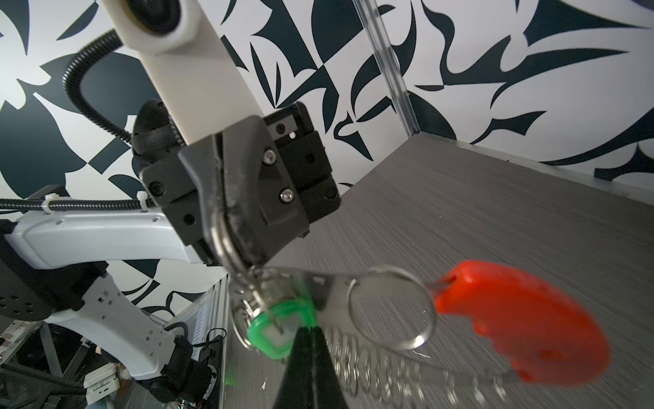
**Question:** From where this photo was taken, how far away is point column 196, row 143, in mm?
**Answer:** Looks like 105 mm.

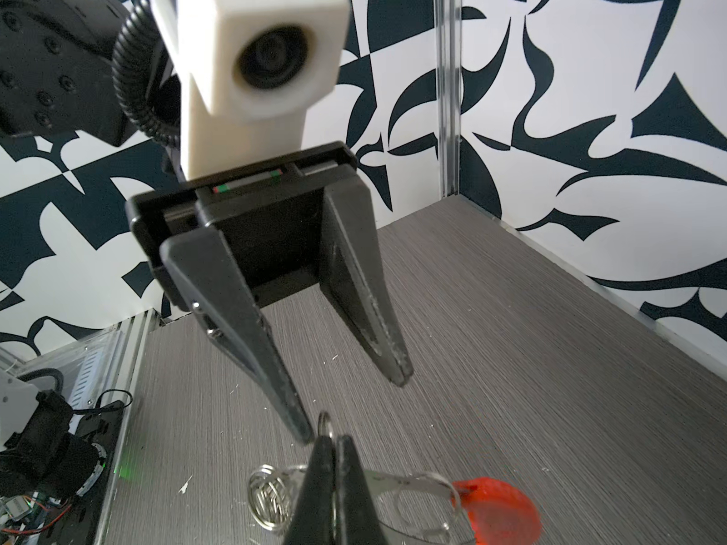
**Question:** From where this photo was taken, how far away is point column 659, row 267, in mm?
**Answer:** Looks like 405 mm.

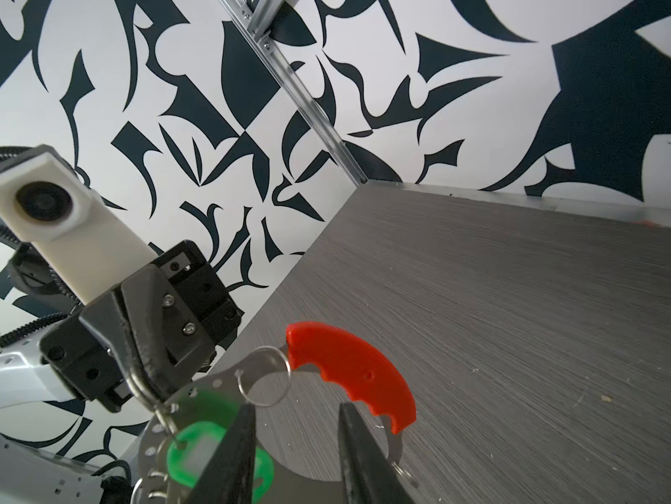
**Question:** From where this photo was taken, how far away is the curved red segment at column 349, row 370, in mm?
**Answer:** Looks like 119 mm.

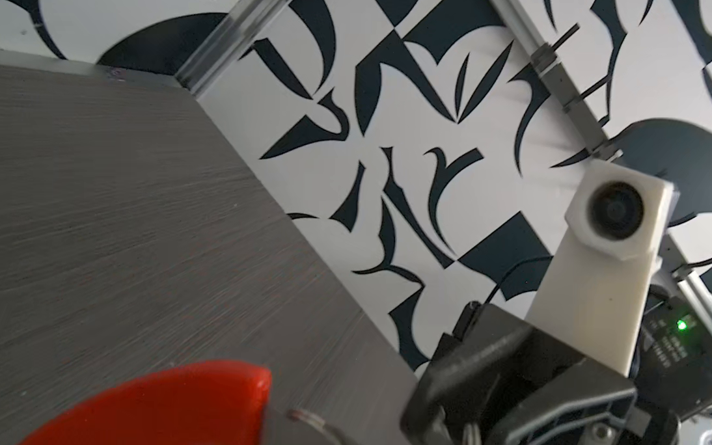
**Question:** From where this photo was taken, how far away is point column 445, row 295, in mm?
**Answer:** Looks like 744 mm.

